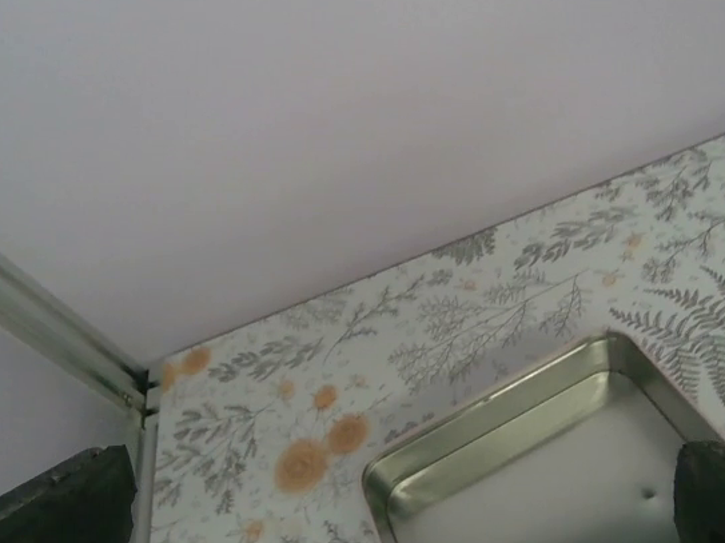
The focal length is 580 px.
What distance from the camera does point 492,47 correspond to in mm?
393

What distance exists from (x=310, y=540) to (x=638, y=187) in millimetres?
369

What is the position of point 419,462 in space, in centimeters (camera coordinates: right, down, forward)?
(3.7, 12.1, 36.6)

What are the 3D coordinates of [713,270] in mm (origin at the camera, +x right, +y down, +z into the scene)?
(248, -1, 394)

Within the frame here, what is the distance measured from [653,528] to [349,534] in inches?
7.16

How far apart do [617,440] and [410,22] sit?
0.970 ft

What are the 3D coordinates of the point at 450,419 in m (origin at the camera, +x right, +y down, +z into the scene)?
(0.054, 0.090, 0.350)

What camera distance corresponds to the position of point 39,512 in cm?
7.2

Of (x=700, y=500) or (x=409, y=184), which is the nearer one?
(x=700, y=500)

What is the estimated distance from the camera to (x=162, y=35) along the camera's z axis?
354mm

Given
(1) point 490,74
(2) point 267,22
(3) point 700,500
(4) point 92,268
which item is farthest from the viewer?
(4) point 92,268

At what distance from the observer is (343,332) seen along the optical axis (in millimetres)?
481

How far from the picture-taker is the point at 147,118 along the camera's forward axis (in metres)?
0.39

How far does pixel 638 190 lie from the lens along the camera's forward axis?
463 millimetres

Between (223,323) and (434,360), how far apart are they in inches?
8.21

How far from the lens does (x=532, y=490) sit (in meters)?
0.35

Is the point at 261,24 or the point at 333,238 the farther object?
the point at 333,238

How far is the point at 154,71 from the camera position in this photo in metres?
0.37

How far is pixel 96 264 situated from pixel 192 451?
0.17m

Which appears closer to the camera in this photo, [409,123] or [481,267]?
[409,123]

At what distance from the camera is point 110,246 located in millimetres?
454

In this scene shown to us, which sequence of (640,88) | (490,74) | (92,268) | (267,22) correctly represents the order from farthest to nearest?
(92,268) → (640,88) → (490,74) → (267,22)

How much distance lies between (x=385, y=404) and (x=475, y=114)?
0.23m
